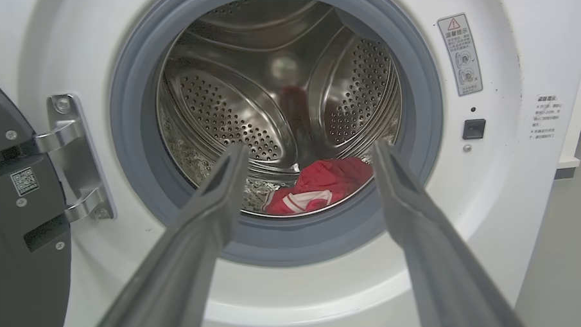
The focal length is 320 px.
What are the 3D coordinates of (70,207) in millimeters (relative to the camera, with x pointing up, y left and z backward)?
(-42, 213, -325)

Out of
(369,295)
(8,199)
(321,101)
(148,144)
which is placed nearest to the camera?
(8,199)

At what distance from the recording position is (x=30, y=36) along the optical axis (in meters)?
0.270

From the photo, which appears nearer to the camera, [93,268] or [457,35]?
[457,35]

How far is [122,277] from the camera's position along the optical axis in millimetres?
395

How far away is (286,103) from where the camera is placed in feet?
2.290

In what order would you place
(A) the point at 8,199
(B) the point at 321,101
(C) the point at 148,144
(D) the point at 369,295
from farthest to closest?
(B) the point at 321,101, (D) the point at 369,295, (C) the point at 148,144, (A) the point at 8,199

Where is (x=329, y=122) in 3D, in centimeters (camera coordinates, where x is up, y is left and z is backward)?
(9.3, -8.9, -71.9)

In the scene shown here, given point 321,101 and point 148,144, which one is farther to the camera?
point 321,101

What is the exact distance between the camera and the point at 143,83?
0.304 m

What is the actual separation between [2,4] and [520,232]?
1.852 ft

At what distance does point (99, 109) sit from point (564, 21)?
1.460ft

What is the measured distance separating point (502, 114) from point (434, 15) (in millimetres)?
129

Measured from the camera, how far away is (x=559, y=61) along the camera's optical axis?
0.266 m

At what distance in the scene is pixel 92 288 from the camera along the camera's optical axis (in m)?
0.399

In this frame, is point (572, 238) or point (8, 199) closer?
point (8, 199)

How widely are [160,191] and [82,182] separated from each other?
7.9cm

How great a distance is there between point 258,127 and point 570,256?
32.93 inches

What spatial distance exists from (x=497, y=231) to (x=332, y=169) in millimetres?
262

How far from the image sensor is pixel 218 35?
63.4cm

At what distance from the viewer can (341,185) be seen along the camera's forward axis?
20.38 inches

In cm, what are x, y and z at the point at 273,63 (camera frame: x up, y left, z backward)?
(21.0, 3.8, -65.8)

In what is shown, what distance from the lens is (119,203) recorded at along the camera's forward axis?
1.209 feet
